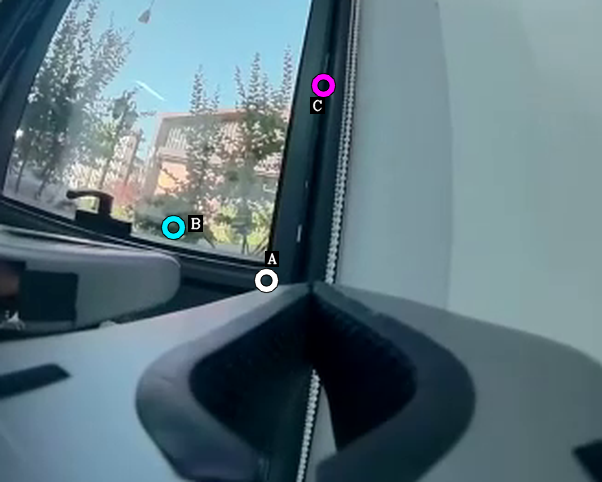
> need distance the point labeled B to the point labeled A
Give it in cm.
About 21.1cm
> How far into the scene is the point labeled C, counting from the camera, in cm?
About 38.3cm
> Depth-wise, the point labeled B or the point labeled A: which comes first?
The point labeled A
